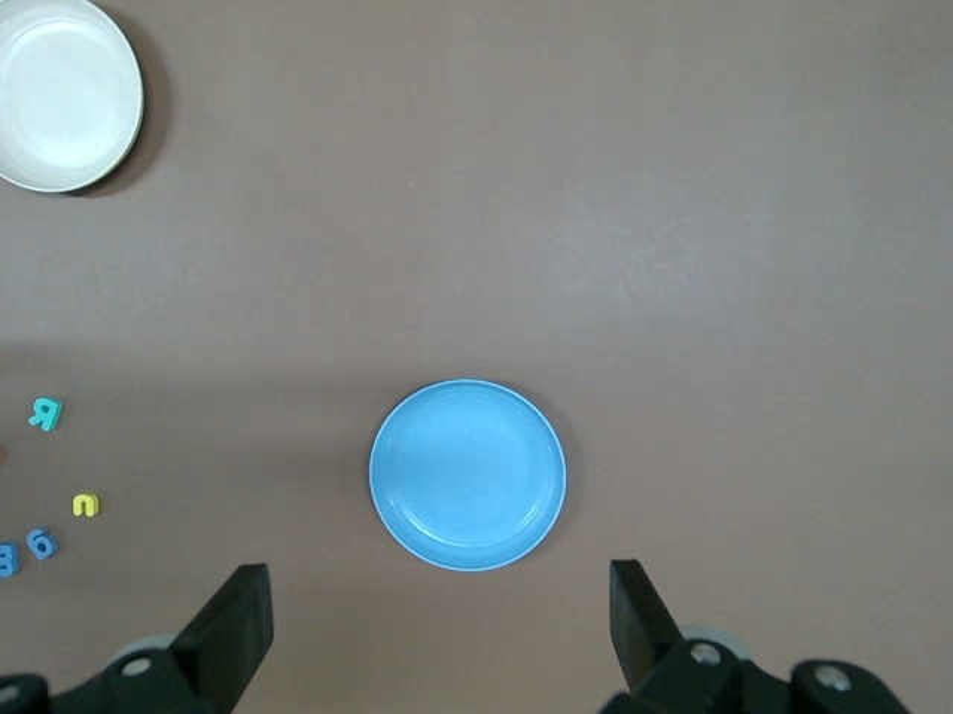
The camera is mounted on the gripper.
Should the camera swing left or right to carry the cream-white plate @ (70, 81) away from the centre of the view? Right
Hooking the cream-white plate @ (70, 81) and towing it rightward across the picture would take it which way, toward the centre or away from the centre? Toward the centre
